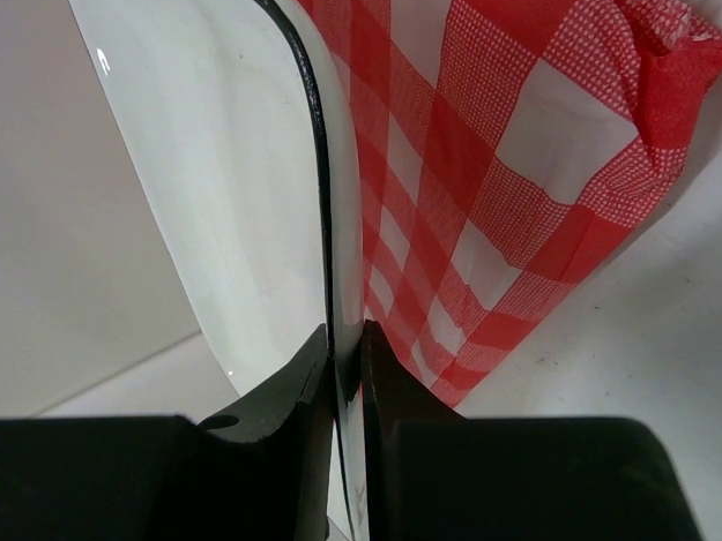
**Tell me the distance from the viewpoint to the checked cloth at (491, 165). Report lengths in metres.**
About 0.138 meters from the camera.

**what is distance between the checked cloth at (491, 165) and the surface at (566, 399)
Report lengths in metres.**
Somewhere around 0.122 meters.

**In this photo, does the white plate at (202, 165) lie less than 0.13 meters from the point the shot was taken from? (Y/N)**
N

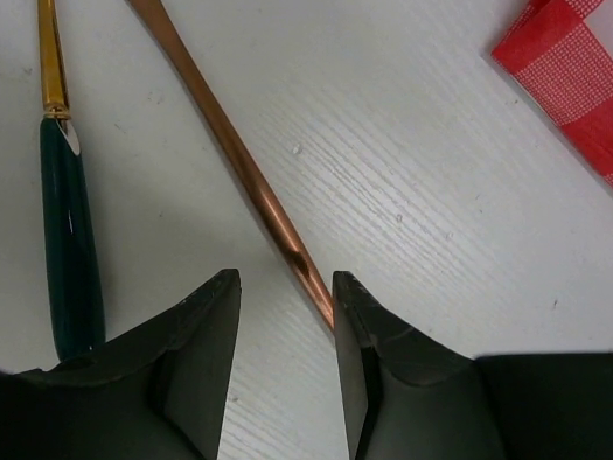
**Tell me the distance from the viewpoint to the green-handled utensil at (71, 248). Report lengths in metres.**
About 0.145 meters from the camera.

**what is distance between the copper handle at (225, 143) and the green-handled utensil at (71, 248)
Report lengths in metres.**
Somewhere around 0.061 meters.

**In this photo, does the copper handle at (225, 143) lie less than 0.07 meters from the point the shot was taken from? (Y/N)**
N

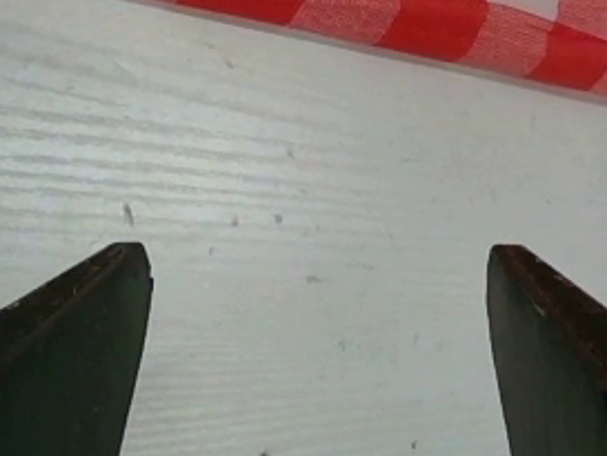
**Tell me the distance from the viewpoint to the surface at (14, 76). Report lengths in metres.**
About 0.205 meters from the camera.

**what is distance between the surface at (136, 430) and the surface at (14, 76)
Report lengths in metres.**
Somewhere around 0.089 meters.

**In this photo, does the surface at (136, 430) lie less than 0.1 meters from the point the shot was taken from? (Y/N)**
N

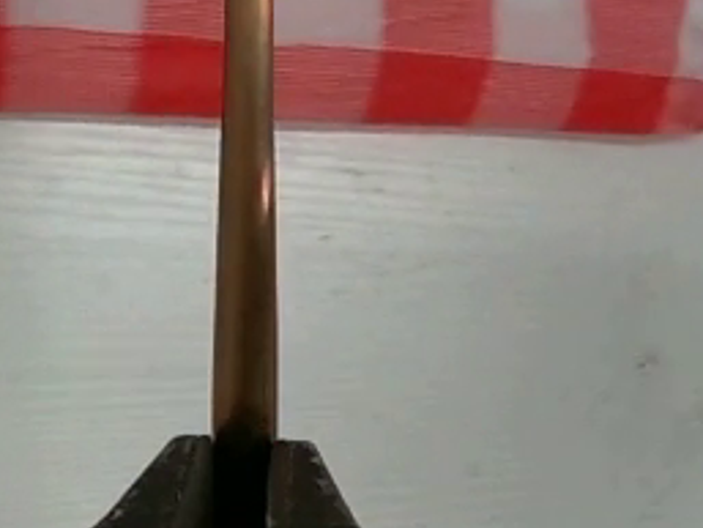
**Tell me the distance from the viewpoint to the thin copper utensil at (244, 168). Report lengths in metres.**
About 0.143 meters from the camera.

**what is distance between the surface at (376, 430) and the thin copper utensil at (244, 168)
Report lengths in metres.**
Somewhere around 0.172 meters.

**In this photo, does the surface at (160, 354) lie less than 0.4 meters from the point the shot was taken from? (Y/N)**
Y

